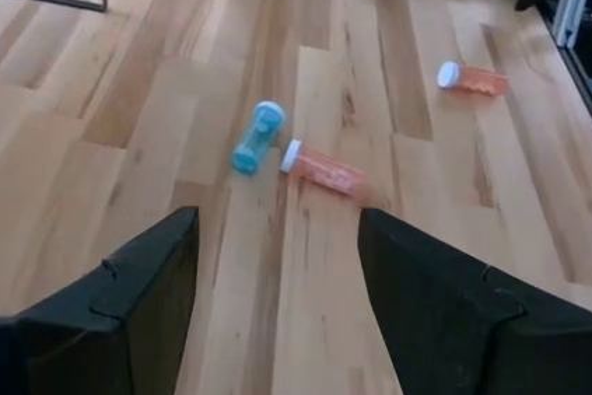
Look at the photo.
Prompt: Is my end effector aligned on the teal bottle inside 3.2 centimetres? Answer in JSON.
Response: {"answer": false}

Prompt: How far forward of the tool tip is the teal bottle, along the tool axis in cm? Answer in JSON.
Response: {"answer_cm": 25.6}

